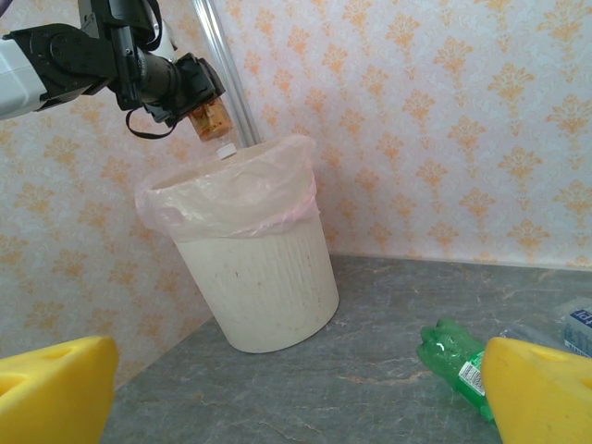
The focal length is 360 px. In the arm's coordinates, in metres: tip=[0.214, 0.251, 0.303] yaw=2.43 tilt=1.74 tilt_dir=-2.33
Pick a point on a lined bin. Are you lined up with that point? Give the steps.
Lined bin: at (264, 277)
Where the gripper would land if it went straight down: below the image
Gap right in the image ≈ -0.104 m
Gap up in the image ≈ 0.404 m
Image right, in the arm's axes = (cos(yaw), sin(yaw)) = (cos(2.43), sin(2.43)) = (-0.757, 0.653)
Image up, in the arm's axes = (-sin(yaw), cos(yaw)) = (-0.653, -0.757)
Move = gap right * image right + gap up * image up = -0.104 * (-0.757, 0.653) + 0.404 * (-0.653, -0.757) = (-0.185, -0.374) m
Goal = tip + move = (0.214, 0.251) + (-0.185, -0.374) = (0.029, -0.123) m
Distance to move = sqrt((-0.185)^2 + (-0.374)^2) = 0.417 m
Lined up (within 0.02 m)? 0.417 >= 0.02, so no
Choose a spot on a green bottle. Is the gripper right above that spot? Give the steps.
Green bottle: at (451, 359)
Where the gripper would land if it went straight down: below the image
Gap right in the image ≈ 0.093 m
Gap up in the image ≈ 0.247 m
Image right, in the arm's axes = (cos(yaw), sin(yaw)) = (cos(2.43), sin(2.43)) = (-0.757, 0.653)
Image up, in the arm's axes = (-sin(yaw), cos(yaw)) = (-0.653, -0.757)
Move = gap right * image right + gap up * image up = 0.093 * (-0.757, 0.653) + 0.247 * (-0.653, -0.757) = (-0.232, -0.126) m
Goal = tip + move = (0.214, 0.251) + (-0.232, -0.126) = (-0.018, 0.125) m
Distance to move = sqrt((-0.232)^2 + (-0.126)^2) = 0.264 m
Lined up (within 0.02 m)? 0.264 >= 0.02, so no
